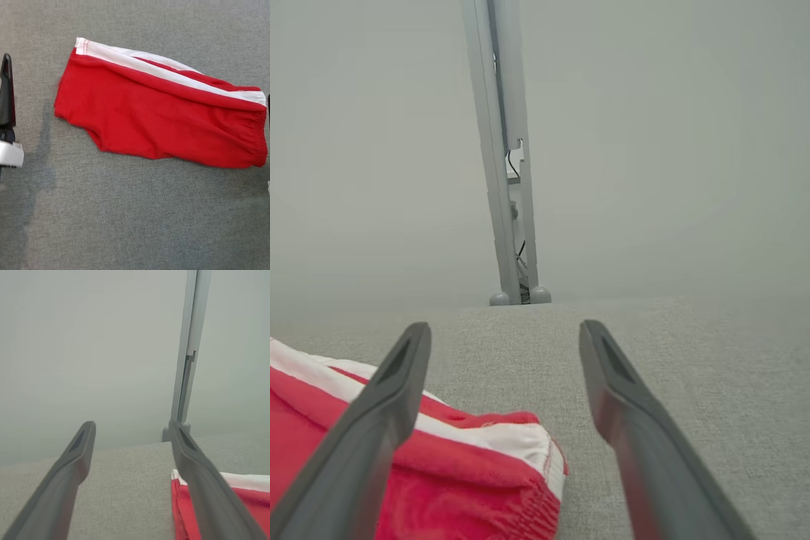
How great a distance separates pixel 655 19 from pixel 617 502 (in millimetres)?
596

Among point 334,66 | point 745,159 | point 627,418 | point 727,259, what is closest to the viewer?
point 627,418

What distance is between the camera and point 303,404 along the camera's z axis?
218 mm

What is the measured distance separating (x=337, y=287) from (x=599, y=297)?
19.73 inches

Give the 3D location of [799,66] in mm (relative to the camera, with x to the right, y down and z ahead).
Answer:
(363, -286, 570)

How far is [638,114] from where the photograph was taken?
0.590 meters

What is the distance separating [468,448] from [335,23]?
622mm

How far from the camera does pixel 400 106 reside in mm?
568

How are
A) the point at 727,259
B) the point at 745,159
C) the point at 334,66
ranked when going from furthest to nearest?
the point at 727,259, the point at 745,159, the point at 334,66

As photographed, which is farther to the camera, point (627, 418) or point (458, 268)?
point (458, 268)

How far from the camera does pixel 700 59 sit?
56.5 centimetres

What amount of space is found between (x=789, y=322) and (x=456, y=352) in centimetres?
28.5

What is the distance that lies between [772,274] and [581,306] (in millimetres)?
483

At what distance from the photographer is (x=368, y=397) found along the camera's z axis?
0.074 metres

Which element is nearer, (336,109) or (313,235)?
(336,109)

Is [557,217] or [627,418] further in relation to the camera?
[557,217]

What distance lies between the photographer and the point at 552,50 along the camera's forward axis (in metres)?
0.556

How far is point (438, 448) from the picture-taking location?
162 mm

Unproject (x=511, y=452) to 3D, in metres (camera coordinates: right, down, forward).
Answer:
(-0.012, 0.079, 0.154)

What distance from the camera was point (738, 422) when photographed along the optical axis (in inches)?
8.89

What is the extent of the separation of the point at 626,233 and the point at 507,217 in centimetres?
20.6

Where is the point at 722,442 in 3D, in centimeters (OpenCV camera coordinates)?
(10.3, 9.8, 21.2)

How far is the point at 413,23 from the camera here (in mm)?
529
